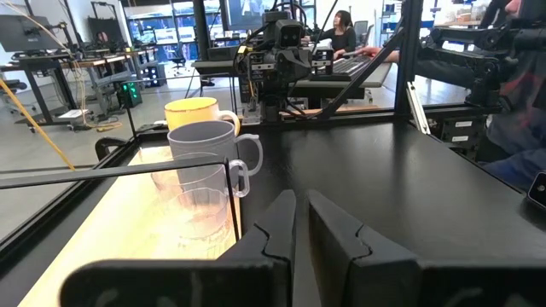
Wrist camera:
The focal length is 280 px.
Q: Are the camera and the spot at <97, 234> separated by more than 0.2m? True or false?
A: true
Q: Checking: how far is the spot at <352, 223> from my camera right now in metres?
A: 0.075
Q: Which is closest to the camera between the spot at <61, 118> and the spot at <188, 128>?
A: spot at <188, 128>
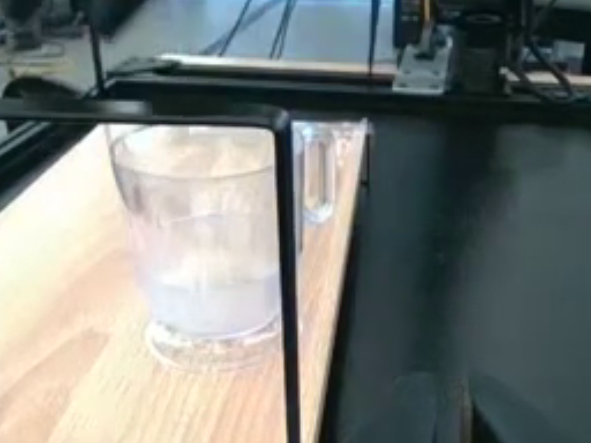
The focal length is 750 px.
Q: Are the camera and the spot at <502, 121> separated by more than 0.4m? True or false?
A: true
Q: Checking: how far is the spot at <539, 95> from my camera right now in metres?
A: 0.718
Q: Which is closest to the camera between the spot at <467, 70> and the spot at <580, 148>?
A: spot at <580, 148>
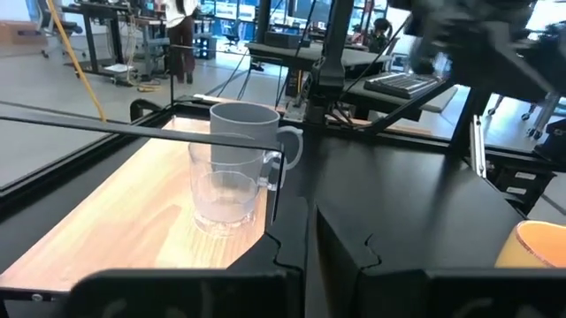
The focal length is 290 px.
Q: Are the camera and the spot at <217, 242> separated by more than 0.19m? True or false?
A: true
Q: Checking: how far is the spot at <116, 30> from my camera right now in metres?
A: 3.773
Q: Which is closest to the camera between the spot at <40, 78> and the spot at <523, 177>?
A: spot at <523, 177>
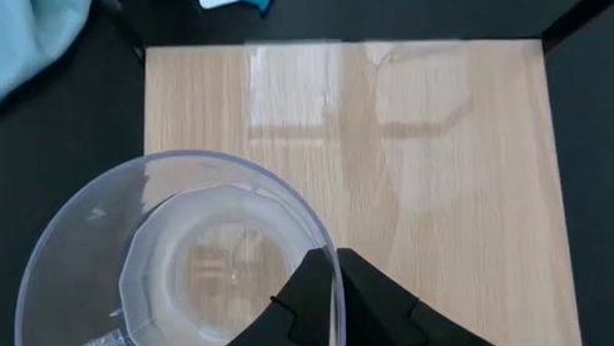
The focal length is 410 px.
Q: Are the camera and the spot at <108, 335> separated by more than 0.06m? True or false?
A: true
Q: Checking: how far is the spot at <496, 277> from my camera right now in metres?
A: 0.223
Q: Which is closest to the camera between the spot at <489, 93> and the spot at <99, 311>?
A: spot at <99, 311>
